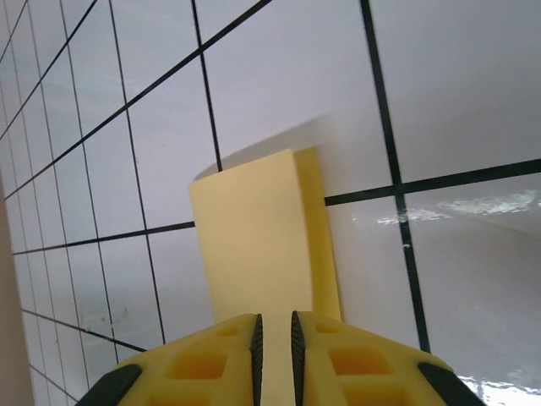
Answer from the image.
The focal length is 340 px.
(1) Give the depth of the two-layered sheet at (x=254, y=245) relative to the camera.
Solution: 17.6 cm
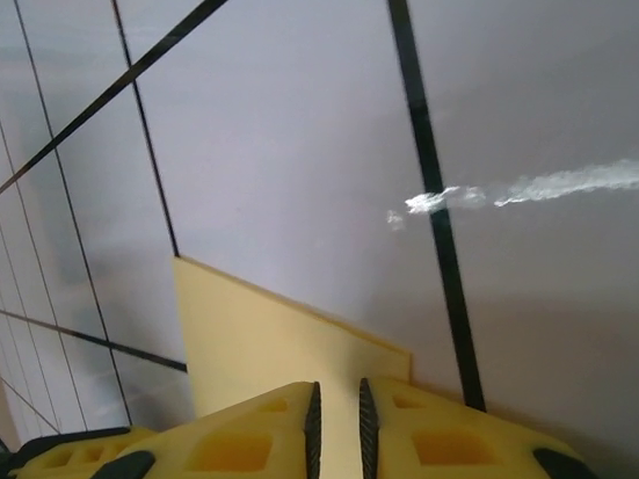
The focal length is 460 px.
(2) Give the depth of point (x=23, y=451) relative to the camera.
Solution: 17.5 cm
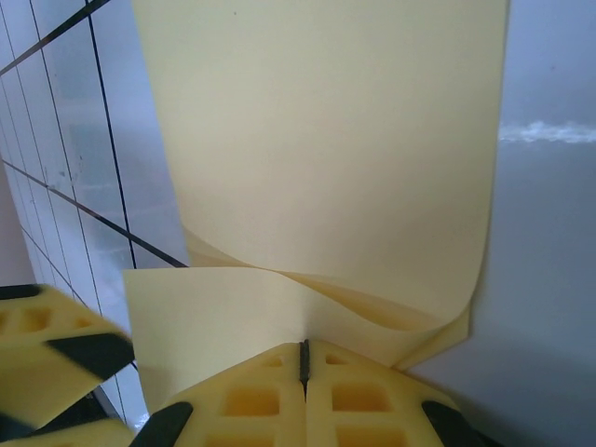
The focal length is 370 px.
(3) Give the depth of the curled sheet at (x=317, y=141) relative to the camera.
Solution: 7.6 cm
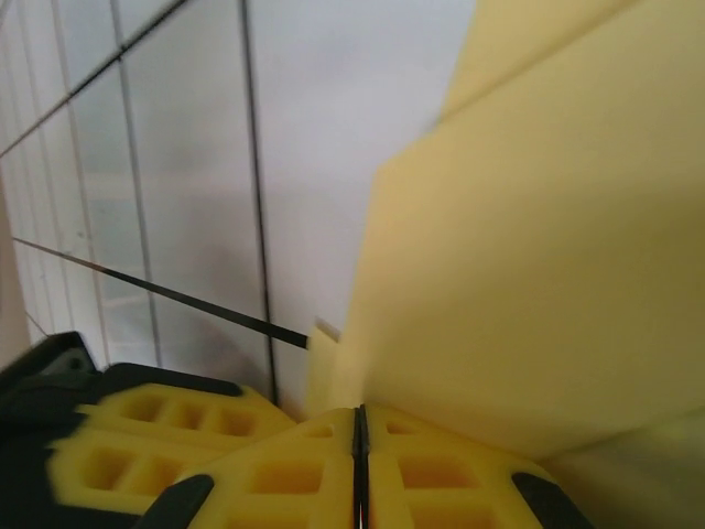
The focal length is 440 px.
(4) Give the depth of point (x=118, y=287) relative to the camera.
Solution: 23.6 cm
